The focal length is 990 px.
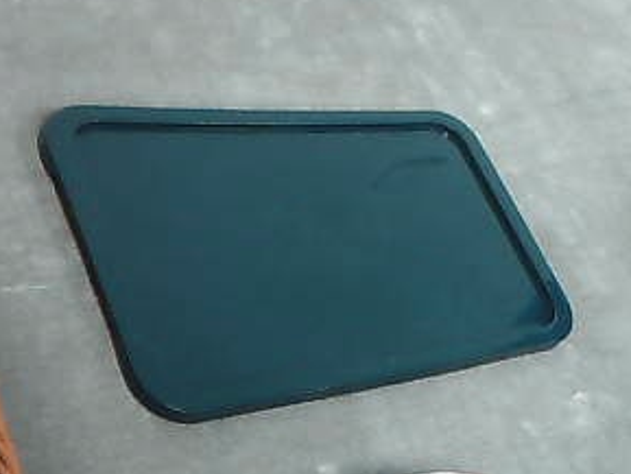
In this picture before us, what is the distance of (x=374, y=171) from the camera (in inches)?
21.95

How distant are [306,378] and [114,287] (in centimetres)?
9.4

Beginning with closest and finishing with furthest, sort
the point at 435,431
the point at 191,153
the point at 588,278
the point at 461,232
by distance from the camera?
the point at 435,431
the point at 191,153
the point at 461,232
the point at 588,278

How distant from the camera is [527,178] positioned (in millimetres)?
629

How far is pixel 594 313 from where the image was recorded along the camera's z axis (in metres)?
0.579

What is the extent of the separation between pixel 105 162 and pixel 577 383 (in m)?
0.275

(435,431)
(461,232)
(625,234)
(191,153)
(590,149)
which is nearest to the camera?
(435,431)

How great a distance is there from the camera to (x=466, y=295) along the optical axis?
1.739 ft

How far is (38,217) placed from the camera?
0.439m

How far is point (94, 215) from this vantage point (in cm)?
44.8

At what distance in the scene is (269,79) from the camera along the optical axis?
56.8 cm

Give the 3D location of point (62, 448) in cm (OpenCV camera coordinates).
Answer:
(-9.7, 8.1, 37.8)

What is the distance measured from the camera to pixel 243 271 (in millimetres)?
468

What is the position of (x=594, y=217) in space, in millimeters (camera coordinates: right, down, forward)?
(181, -13, 639)

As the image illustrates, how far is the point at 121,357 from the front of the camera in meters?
0.411

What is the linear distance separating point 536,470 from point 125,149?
10.01 inches

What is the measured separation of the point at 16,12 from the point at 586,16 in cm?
46.7

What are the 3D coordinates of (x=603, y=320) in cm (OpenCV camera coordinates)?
(17.1, 4.9, 58.1)

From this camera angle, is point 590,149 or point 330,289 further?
point 590,149

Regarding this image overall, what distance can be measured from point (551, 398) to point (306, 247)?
0.155 meters

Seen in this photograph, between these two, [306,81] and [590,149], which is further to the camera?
[590,149]

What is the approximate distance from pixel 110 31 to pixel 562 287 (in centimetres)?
28.3

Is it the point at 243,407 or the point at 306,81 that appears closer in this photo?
the point at 243,407
